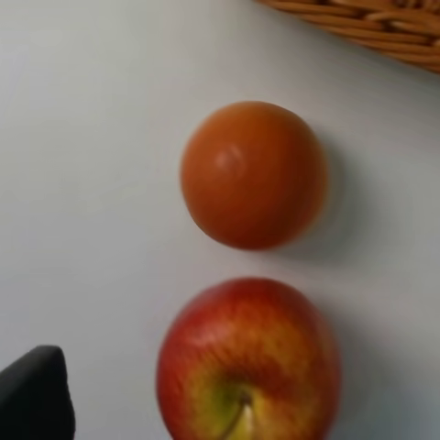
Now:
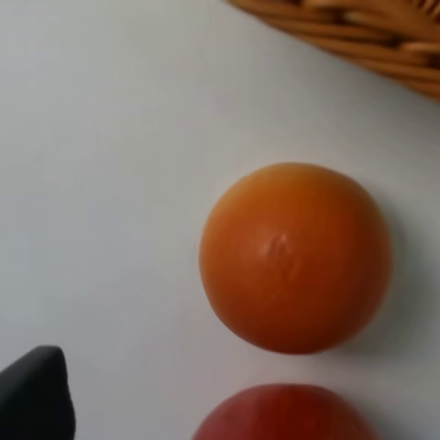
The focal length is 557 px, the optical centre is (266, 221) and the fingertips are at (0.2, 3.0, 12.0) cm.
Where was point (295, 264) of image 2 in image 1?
[246, 174]
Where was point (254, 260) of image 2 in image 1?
[217, 174]
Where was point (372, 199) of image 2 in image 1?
[313, 131]
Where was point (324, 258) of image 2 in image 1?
[267, 169]
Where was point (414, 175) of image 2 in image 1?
[352, 115]
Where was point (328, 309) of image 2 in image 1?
[272, 206]
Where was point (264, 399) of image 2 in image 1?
[226, 285]
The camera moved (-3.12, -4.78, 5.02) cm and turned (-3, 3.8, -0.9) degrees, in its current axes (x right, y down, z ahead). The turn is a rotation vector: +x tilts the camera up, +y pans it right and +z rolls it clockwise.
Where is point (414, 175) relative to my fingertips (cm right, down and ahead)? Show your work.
In image 1: (352, 115)
Lens distortion: small
Corrected for the turn = (352, 115) rotated by (3, -3.8, 0.9) degrees = (317, 87)
Shift in x = 317 − 414 = -97 px
Pixels from centre = 317 − 266 = 51 px
Depth = (focal length × move right − pixels from centre × move ahead) / shift = (557 × (-3.12) − 51 × 5.02) / (-97) = (-1737.84 − 256.02) / (-97) = -1993.86 / (-97) = 20.6 cm
Right of the camera = (x − centre x) × depth / focal length = (414 − 266) × 20.6 / 557 = 5.5 cm
Down from the camera = (y − centre y) × depth / focal length = (175 − 221) × 20.6 / 557 = -1.7 cm
From the fingertips = (right, down, depth) − fingertips = (5.5, -1.7, 20.6) − (0.2, 3.0, 12.0) = (5.3, -4.7, 8.6) cm
Between the fingers? no
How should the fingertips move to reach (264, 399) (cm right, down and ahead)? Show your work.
In image 1: (226, 285)
Lens distortion: small
Corrected for the turn = (226, 285) rotated by (3, -3.8, 0.9) degrees = (188, 255)
Shift in y = 255 − 399 = -144 px
Pixels from centre = 255 − 221 = 34 px
Depth = (focal length × move down − pixels from centre × move ahead) / shift = (557 × (-4.78) − 34 × 5.02) / (-144) = (-2662.46 − 170.68) / (-144) = -2833.14 / (-144) = 19.7 cm
Right of the camera = (x − centre x) × depth / focal length = (264 − 266) × 19.7 / 557 = -0.1 cm
Down from the camera = (y − centre y) × depth / focal length = (399 − 221) × 19.7 / 557 = 6.3 cm
From the fingertips = (right, down, depth) − fingertips = (-0.1, 6.3, 19.7) − (0.2, 3.0, 12.0) = (-0.3, 3.3, 7.7) cm
Between the fingers? no
